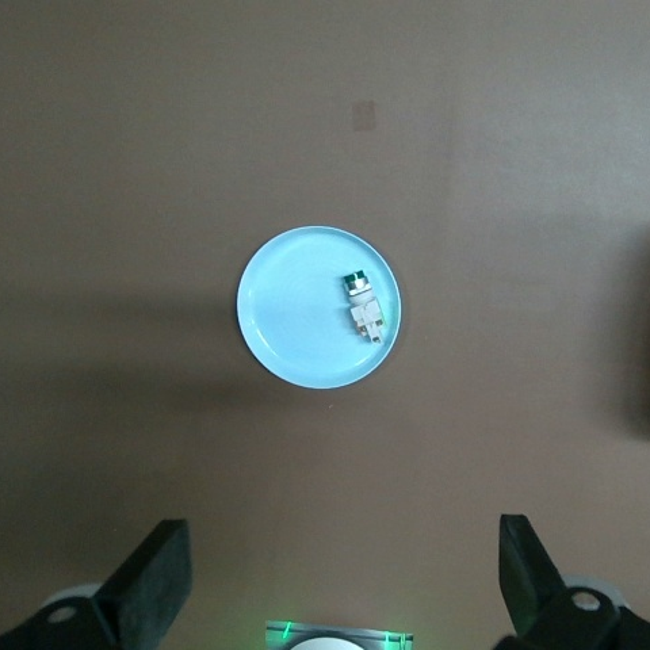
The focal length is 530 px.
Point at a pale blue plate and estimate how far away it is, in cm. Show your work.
Position in the image: (297, 324)
Opposite edges: (237, 307), (400, 307)
Span in pixels = 400 - 237 = 163 px
Physical span: about 18.4 cm
Depth = focal length * physical span / span in pixels = 530 * 18.4 / 163 = 59.8 cm
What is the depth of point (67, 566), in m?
0.69
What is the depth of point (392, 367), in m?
0.61
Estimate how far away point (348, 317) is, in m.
0.60
